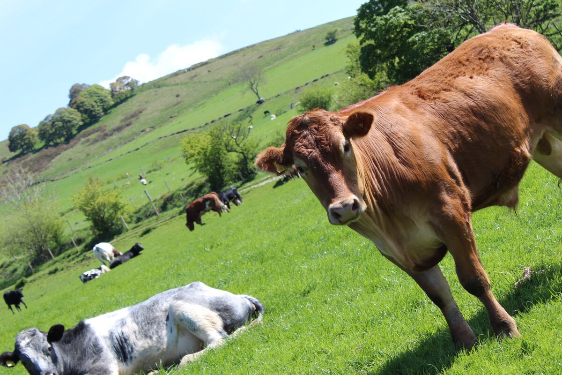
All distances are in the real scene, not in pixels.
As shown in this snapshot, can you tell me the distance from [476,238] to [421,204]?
11.9 feet

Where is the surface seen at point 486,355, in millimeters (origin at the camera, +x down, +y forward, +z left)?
(1527, 4359, -1868)

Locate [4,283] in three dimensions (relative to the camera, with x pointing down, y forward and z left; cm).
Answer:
(1107, 5516, 3177)

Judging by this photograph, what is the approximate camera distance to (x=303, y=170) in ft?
16.1

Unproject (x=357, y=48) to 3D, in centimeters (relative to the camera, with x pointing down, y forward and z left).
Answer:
(-1685, 5797, -926)

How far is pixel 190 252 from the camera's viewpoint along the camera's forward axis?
62.8ft

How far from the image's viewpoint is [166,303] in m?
8.98

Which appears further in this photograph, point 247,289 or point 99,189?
point 99,189

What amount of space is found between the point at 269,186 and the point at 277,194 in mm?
10235

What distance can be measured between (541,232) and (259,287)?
5.72 meters

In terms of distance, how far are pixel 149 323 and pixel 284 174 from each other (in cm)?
476

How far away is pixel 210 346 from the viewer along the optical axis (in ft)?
26.8

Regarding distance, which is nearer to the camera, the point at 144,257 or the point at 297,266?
the point at 297,266

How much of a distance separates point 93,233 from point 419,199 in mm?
59630

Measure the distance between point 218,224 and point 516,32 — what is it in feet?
75.5

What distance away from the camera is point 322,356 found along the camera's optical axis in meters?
5.88

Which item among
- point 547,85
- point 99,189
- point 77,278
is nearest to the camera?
point 547,85

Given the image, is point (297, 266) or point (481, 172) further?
point (297, 266)

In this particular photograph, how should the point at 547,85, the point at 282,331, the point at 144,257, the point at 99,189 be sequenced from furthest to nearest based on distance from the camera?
the point at 99,189, the point at 144,257, the point at 282,331, the point at 547,85

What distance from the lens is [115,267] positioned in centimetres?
3425

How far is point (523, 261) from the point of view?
20.6 feet

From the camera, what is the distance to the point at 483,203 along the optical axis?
5.50 m

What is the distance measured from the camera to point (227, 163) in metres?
54.5
